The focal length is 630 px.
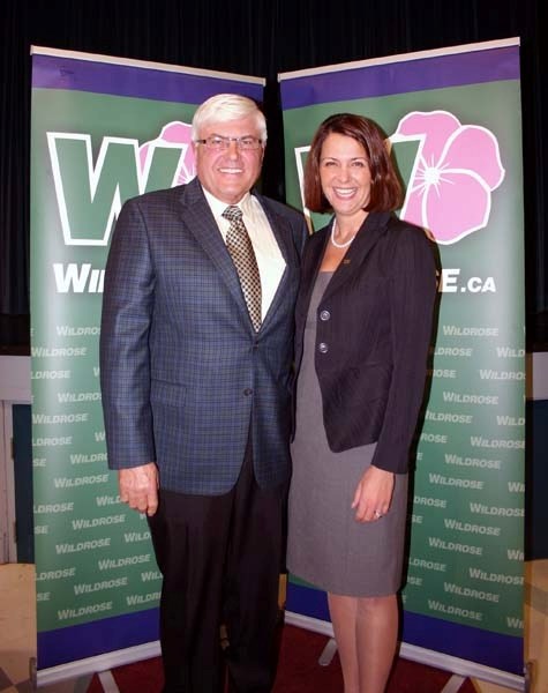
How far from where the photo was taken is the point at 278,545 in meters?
1.87

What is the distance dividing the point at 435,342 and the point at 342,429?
2.42 ft

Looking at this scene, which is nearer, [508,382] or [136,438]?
[136,438]

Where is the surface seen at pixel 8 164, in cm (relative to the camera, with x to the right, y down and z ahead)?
(-217, -149, 512)

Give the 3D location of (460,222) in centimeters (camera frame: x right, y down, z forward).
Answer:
(62, -41, 208)

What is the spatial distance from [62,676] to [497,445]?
5.62 feet

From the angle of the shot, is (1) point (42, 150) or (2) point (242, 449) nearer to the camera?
(2) point (242, 449)

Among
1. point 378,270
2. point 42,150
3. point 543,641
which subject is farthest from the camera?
point 543,641

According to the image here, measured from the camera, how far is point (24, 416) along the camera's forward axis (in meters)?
3.04

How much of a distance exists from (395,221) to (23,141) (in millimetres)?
4400

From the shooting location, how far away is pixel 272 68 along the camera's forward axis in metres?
4.84

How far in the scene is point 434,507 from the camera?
2.27 metres

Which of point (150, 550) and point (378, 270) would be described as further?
point (150, 550)

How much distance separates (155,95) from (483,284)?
129 cm

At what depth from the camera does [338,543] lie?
5.52 feet

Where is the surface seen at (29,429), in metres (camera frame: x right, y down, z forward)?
(-1.20, 0.41, 3.07)

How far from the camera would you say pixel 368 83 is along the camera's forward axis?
2166 millimetres

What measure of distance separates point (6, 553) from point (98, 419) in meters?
1.40

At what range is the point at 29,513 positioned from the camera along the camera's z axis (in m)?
3.10

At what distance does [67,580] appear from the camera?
219 centimetres

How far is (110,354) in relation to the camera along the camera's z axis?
5.20ft

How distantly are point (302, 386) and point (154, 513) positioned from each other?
1.73 feet

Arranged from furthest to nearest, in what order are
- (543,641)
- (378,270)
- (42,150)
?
(543,641) → (42,150) → (378,270)
